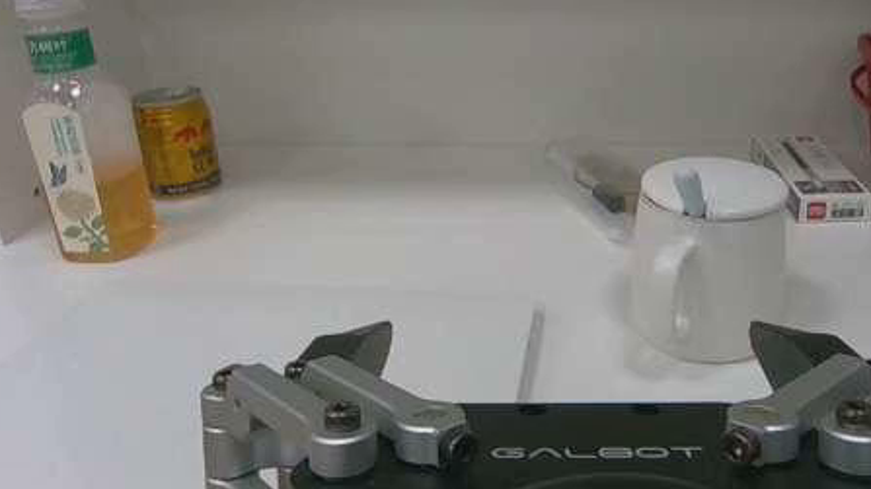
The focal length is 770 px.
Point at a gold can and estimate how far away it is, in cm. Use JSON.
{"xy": [176, 141], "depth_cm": 66.8}
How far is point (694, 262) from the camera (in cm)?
42.1
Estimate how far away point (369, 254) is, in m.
0.58
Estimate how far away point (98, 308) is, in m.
0.50
